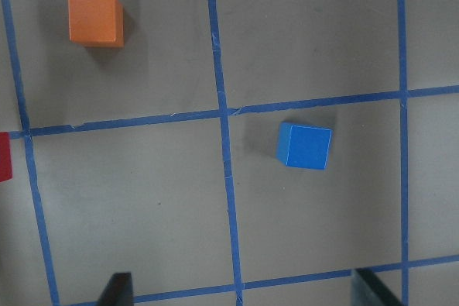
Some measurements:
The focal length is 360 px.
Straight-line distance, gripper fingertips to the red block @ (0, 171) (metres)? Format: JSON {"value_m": 0.289}
